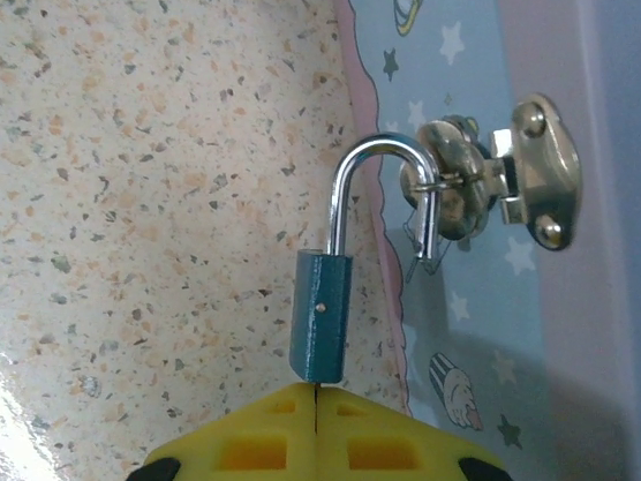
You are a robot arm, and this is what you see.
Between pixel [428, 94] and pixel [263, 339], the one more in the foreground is pixel [428, 94].
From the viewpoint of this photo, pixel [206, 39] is 10.9 cm away.
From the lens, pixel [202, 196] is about 11.1 cm away.
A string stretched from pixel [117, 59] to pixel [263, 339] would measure 7.7 cm.
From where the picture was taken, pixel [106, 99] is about 10.3 cm away.
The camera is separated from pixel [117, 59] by 10.3 cm.
